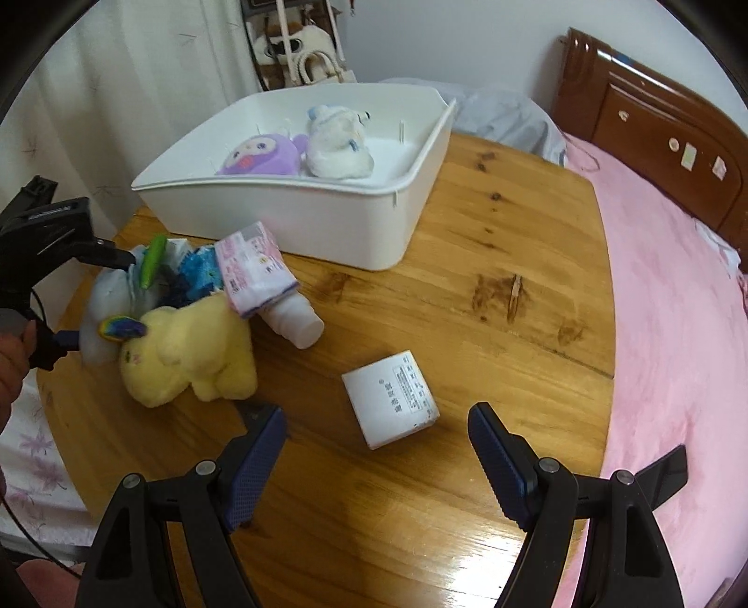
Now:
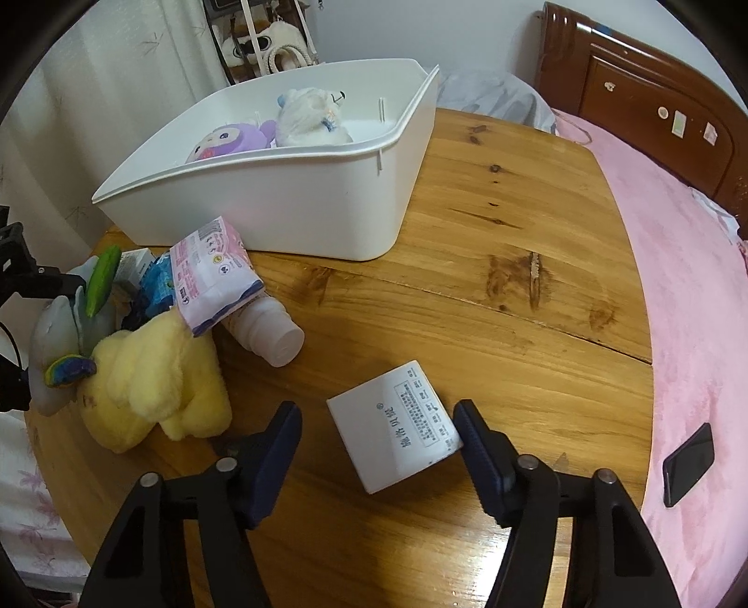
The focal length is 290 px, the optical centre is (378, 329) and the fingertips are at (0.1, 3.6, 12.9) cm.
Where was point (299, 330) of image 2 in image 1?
[320, 322]
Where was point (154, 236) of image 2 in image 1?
[191, 227]
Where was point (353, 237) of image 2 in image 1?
[369, 253]
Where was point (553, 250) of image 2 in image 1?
[536, 274]
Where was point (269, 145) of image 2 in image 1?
[300, 158]
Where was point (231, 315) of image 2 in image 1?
[269, 305]
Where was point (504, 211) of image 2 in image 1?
[497, 236]
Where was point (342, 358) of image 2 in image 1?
[353, 346]
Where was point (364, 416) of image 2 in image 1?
[368, 388]
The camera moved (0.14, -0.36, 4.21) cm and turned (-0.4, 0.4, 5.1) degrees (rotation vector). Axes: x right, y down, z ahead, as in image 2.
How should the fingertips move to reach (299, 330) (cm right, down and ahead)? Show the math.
In image 1: (320, 322)
Lens distortion: too large to triangulate
Estimated depth ≈ 14.2 cm
Right of the camera = (x − centre x) × depth ÷ focal length = (299 − 378) × 14.2 ÷ 290 = -3.9 cm
Down from the camera = (y − centre y) × depth ÷ focal length = (330 − 329) × 14.2 ÷ 290 = 0.0 cm
Offset = (right, down, depth) − fingertips = (-3.9, 0.0, 14.2) − (0.1, 3.6, 12.9) = (-4.0, -3.6, 1.3) cm
Between the fingers? no
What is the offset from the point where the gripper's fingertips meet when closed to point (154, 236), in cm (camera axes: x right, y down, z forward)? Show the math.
In image 1: (191, 227)
Lens distortion: too large to triangulate
Estimated depth ≈ 20.1 cm
Right of the camera ≈ -21.0 cm
Down from the camera ≈ -8.8 cm
Offset = (right, down, depth) − fingertips = (-21.0, -8.8, 20.1) − (0.1, 3.6, 12.9) = (-21.1, -12.4, 7.2) cm
Between the fingers? no
